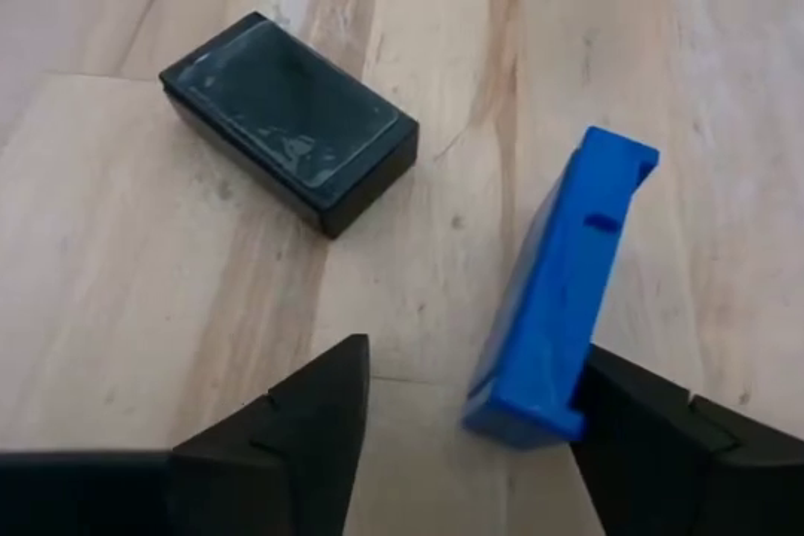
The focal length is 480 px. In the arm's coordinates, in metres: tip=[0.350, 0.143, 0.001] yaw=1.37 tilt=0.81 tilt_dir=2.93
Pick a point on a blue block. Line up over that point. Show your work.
Blue block: pixel (560, 291)
Spot straight below the gripper: (460, 354)
Gap right in the picture ~ 0.013 m
Gap up in the picture ~ 0.001 m
Picture right, in the arm's axes = (cos(yaw), sin(yaw)) = (cos(1.37), sin(1.37)) = (0.199, 0.980)
Picture up, in the arm's axes = (-sin(yaw), cos(yaw)) = (-0.980, 0.199)
Move = gap right * picture right + gap up * picture up = 0.013 * (0.199, 0.980) + 0.001 * (-0.980, 0.199) = (0.002, 0.013) m
New position = tip + move = (0.350, 0.143) + (0.002, 0.013) = (0.352, 0.156) m
Length of the move = sqrt(0.002**2 + 0.013**2) = 0.013 m
Lined up to begin with (within 0.02 m)? 0.013 < 0.02, so yes
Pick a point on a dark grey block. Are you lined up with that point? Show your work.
Dark grey block: pixel (292, 121)
Spot straight below the gripper: (460, 354)
Gap right in the picture ~ -0.040 m
Gap up in the picture ~ 0.050 m
Picture right, in the arm's axes = (cos(yaw), sin(yaw)) = (cos(1.37), sin(1.37)) = (0.199, 0.980)
Picture up, in the arm's axes = (-sin(yaw), cos(yaw)) = (-0.980, 0.199)
Move = gap right * picture right + gap up * picture up = -0.040 * (0.199, 0.980) + 0.050 * (-0.980, 0.199) = (-0.057, -0.029) m
New position = tip + move = (0.350, 0.143) + (-0.057, -0.029) = (0.293, 0.114) m
Length of the move = sqrt((-0.057)**2 + (-0.029)**2) = 0.064 m
Lined up (within 0.02 m)? 0.064 >= 0.02, so no
